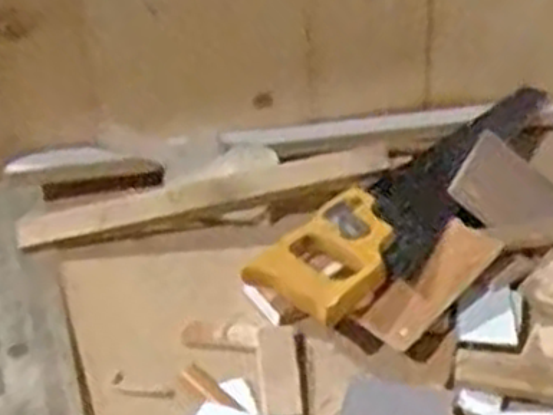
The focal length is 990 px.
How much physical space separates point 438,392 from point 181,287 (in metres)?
0.226

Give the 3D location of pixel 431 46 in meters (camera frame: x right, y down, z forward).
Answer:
(0.151, -0.157, 0.951)

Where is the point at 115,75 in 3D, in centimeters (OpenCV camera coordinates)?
(-14.3, -11.8, 88.5)

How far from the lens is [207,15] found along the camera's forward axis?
87.6 centimetres

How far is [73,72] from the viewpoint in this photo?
0.867 m

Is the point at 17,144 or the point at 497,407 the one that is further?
the point at 17,144

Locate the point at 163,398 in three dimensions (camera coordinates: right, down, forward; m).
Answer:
(-0.081, 0.136, 0.722)

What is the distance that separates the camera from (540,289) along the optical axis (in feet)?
2.501

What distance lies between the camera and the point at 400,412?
68.9cm

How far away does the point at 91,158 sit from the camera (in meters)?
0.875

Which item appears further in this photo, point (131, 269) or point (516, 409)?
point (131, 269)

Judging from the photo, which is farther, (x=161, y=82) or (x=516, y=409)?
(x=161, y=82)

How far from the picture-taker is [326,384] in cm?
71.7

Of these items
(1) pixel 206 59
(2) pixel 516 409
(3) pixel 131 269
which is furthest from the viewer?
(1) pixel 206 59

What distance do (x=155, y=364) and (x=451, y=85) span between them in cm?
42.5

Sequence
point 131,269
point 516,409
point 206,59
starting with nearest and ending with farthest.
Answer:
1. point 516,409
2. point 131,269
3. point 206,59

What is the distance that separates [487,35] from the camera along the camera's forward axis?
95.7 cm

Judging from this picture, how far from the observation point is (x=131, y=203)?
33.25 inches

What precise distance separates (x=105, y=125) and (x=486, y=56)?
377 millimetres

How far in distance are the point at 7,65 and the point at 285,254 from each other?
28.8 cm

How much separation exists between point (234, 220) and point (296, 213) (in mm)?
53

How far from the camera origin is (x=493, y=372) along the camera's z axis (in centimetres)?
69.4

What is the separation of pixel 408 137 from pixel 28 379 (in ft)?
3.503
